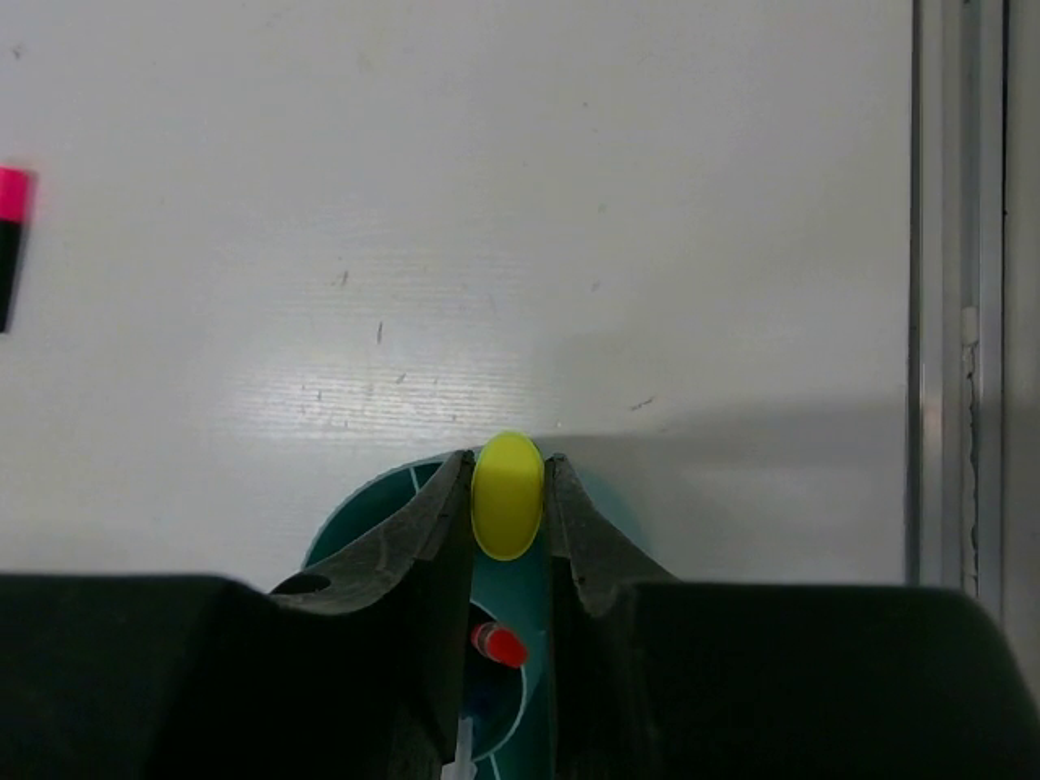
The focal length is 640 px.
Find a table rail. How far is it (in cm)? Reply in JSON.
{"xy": [959, 325], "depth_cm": 33.3}
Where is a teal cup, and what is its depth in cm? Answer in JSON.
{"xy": [361, 511], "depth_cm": 26.5}
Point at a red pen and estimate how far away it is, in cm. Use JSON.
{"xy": [501, 645], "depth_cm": 21.6}
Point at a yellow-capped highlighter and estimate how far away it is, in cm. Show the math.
Position in the image: (507, 493)
Edge pixels: (507, 433), (507, 559)
Size in pixels = 559 - 433 = 126 px
True size ≈ 2.8 cm
Depth = focal length × true size / size in pixels = 640 × 2.8 / 126 = 14.2 cm
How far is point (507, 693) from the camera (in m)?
0.228
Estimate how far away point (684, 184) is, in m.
0.319
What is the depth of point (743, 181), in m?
0.313
